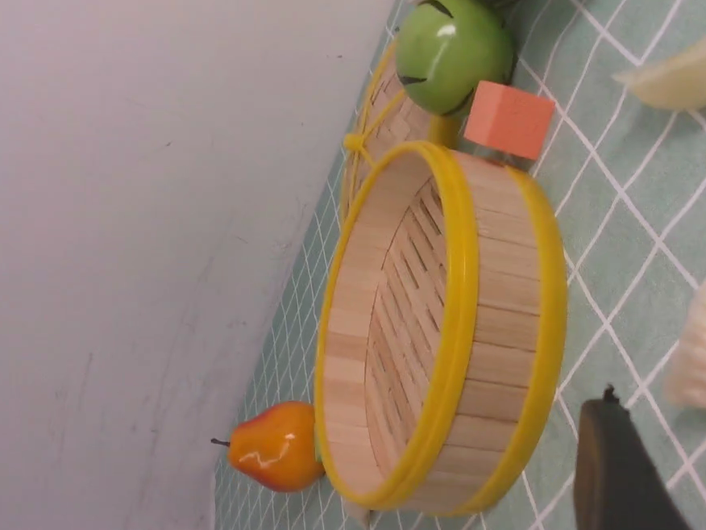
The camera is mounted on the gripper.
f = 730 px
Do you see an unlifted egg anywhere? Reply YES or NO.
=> NO
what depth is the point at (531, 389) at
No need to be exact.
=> 14 inches
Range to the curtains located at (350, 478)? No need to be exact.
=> This photo doesn't show any curtains.
